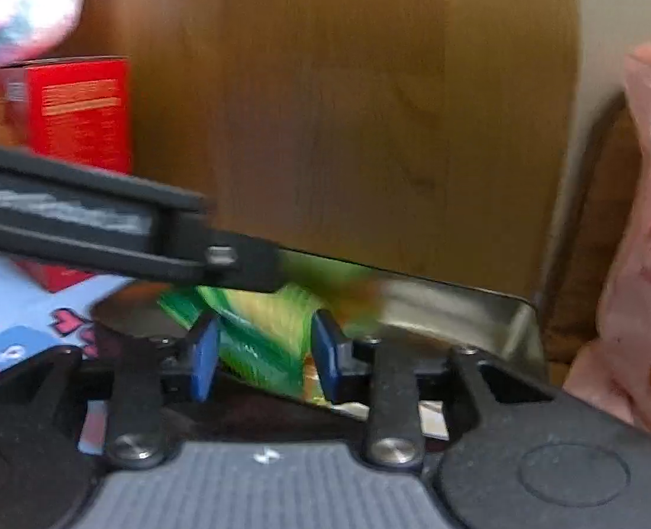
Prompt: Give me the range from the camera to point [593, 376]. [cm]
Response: 25.5

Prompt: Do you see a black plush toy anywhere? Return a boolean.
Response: false

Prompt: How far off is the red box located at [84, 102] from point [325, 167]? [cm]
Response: 20.4

